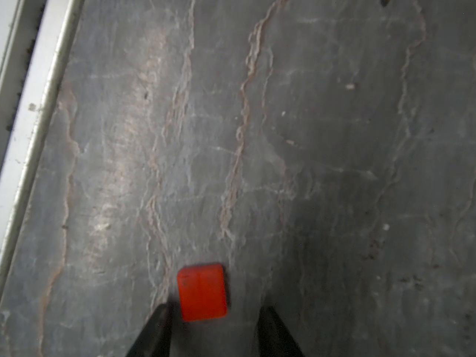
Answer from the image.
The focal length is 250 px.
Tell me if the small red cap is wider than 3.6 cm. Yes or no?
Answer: No
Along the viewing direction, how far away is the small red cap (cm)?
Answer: Approximately 9.1 cm
